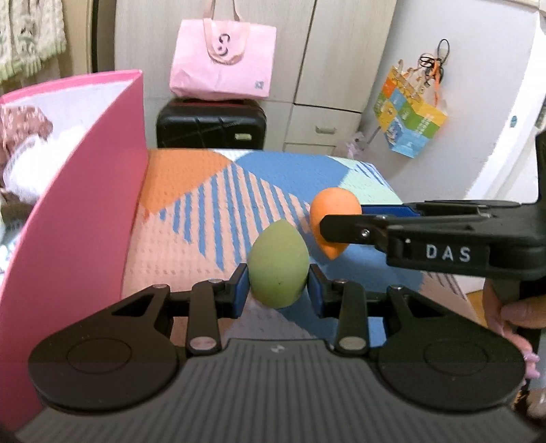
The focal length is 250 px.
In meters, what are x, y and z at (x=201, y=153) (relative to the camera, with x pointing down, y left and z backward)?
(-0.071, 0.091, -0.301)

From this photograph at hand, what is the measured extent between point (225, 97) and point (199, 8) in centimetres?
35.1

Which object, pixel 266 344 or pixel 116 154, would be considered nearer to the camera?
pixel 266 344

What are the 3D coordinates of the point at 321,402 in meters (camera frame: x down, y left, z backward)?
(0.039, -0.009, -0.040)

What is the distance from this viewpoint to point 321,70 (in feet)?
2.901

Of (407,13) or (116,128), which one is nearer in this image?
(116,128)

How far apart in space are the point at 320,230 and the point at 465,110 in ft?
2.285

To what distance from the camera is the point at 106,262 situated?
0.422 feet

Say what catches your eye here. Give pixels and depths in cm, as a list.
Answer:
- green teardrop makeup sponge (278, 269): 13.2 cm

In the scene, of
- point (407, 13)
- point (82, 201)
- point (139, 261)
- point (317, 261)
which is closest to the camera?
point (82, 201)

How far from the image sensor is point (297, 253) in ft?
0.442

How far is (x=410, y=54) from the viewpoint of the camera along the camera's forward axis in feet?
2.404

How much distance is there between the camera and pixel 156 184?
24.3 cm

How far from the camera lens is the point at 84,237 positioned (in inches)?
3.89

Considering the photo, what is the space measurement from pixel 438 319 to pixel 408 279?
167 millimetres

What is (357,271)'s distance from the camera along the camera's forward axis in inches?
8.19

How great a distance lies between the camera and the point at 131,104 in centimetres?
17.2

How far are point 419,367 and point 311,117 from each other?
108.0 cm
